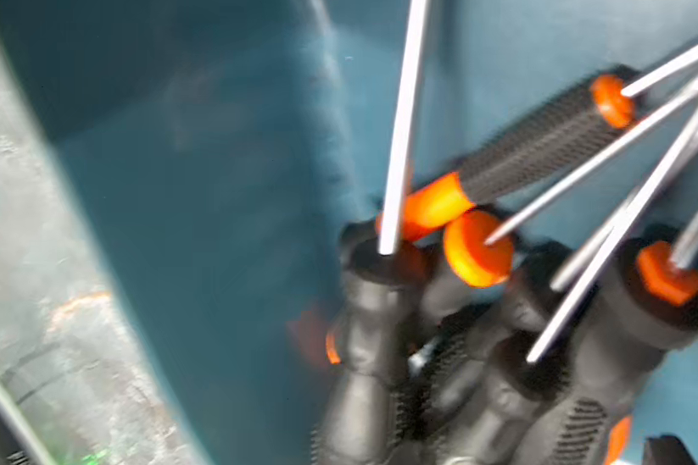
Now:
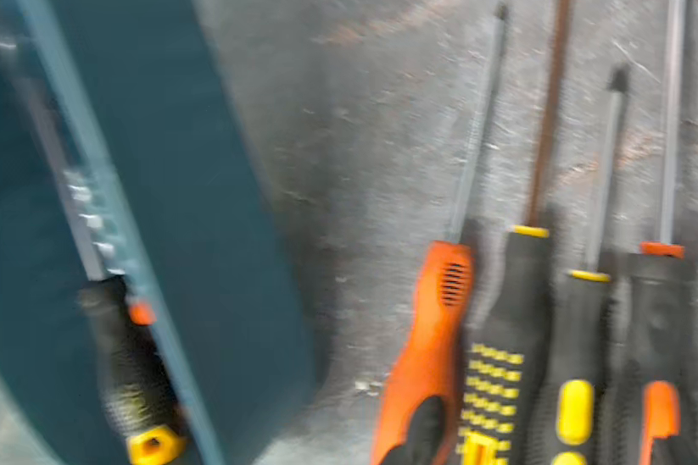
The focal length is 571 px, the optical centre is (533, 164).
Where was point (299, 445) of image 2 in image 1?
out of view
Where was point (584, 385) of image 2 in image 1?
out of view
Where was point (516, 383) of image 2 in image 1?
out of view
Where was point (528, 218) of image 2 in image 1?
out of view
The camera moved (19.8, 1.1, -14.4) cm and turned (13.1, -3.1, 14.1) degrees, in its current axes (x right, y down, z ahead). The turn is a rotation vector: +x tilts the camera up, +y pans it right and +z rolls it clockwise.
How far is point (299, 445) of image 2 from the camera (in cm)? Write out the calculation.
Match in image 1: out of view, so can't triangulate
Depth ≈ 28.2 cm
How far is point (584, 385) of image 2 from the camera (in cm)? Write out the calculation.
Match in image 1: out of view, so can't triangulate
Depth ≈ 19.6 cm
